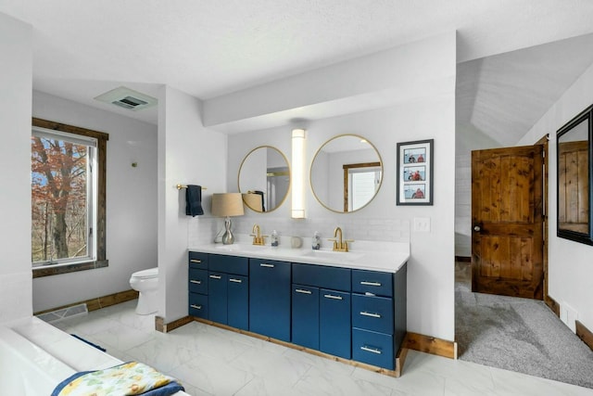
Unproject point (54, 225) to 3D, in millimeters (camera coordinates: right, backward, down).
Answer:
(-2708, -3441, 311)

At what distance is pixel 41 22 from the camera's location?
6.71 feet

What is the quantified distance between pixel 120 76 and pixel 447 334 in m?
3.67

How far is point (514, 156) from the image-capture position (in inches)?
164

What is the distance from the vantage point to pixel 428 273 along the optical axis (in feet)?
8.62

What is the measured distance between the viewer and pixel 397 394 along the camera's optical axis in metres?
2.01

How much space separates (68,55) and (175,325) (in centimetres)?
260

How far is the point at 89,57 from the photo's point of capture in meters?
2.51

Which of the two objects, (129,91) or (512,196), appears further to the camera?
(512,196)

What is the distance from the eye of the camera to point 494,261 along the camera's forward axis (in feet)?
14.0

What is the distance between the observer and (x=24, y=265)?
2012 mm

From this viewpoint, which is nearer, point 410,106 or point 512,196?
point 410,106

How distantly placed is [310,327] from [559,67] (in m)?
3.14

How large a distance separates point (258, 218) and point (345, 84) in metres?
1.77

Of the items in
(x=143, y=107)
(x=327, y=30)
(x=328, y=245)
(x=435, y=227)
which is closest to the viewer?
(x=327, y=30)

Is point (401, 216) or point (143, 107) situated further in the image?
point (143, 107)

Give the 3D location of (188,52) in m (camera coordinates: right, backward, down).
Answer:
(-0.86, -2.45, -1.16)

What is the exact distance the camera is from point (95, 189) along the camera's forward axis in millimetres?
3748

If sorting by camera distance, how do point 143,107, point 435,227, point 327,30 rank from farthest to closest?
point 143,107 > point 435,227 > point 327,30

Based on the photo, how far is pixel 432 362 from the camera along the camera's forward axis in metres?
2.42

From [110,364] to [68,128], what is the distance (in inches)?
122

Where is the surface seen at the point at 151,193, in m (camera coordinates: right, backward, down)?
(-2.05, -4.35, -0.07)

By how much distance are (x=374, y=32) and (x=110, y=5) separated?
5.60 feet
